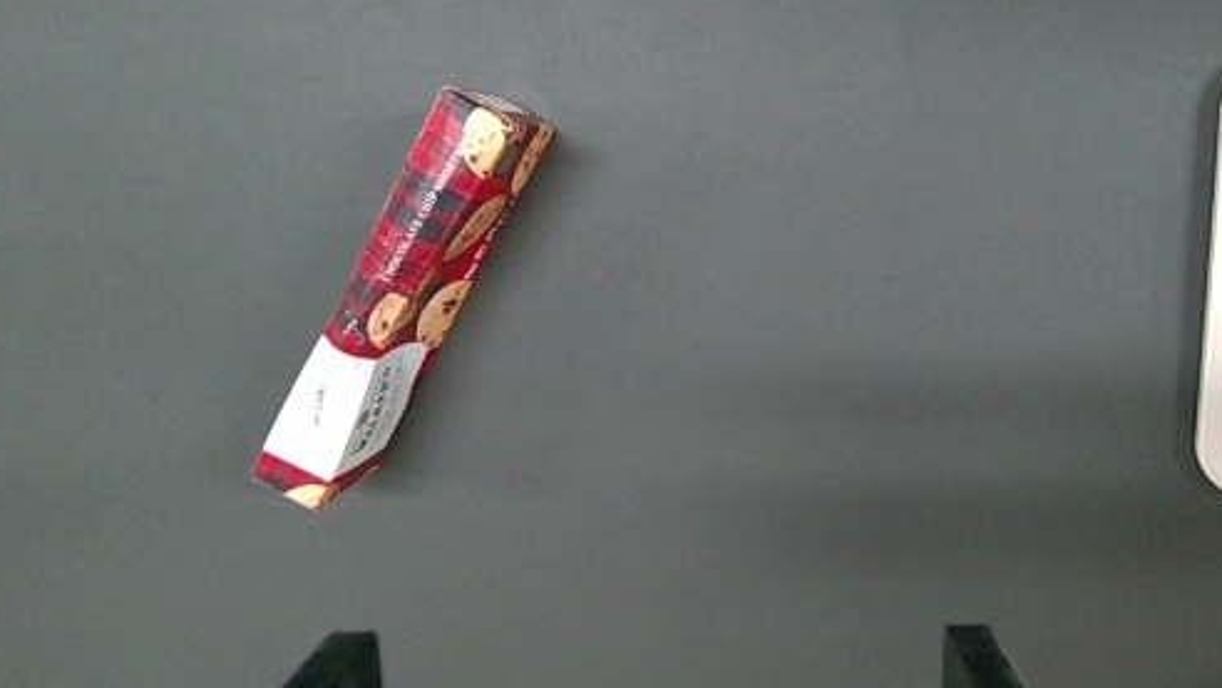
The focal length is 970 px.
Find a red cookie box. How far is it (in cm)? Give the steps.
Location: (403, 291)
Edges: (291, 500), (504, 101)
Size in the image = √((504 − 291)² + (500 − 101)²) = 452 px
Real size ≈ 22.8 cm
Depth = focal length × real size / size in the image = 970 × 22.8 / 452 = 48.9 cm
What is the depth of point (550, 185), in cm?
52.6
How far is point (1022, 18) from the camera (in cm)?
51.4
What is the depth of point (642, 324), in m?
0.543
